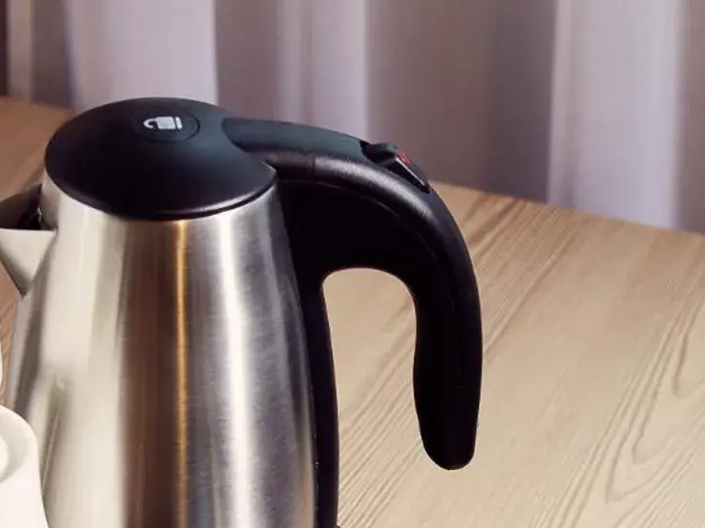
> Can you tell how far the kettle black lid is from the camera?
1.2 m
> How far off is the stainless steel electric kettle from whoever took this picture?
1.2 m
